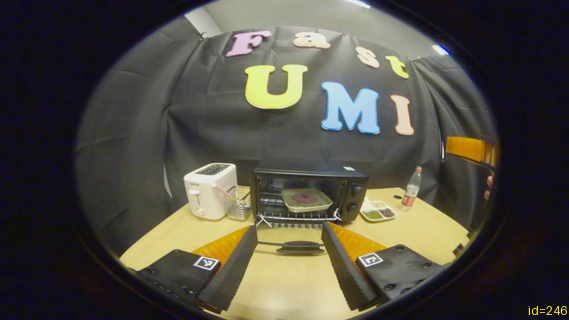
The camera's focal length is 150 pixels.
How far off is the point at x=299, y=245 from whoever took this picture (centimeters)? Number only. 29.5
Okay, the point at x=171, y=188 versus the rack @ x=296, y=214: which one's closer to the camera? rack @ x=296, y=214
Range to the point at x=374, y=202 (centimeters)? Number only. 53.7
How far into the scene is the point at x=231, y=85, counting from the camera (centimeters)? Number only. 64.8
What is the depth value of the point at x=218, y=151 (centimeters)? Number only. 71.2
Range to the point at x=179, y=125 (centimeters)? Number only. 65.9
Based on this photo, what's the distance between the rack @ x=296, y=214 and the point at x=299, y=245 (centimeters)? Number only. 15.4
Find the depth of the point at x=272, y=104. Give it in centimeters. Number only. 66.4
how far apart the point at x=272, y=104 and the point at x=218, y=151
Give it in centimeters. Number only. 40.1
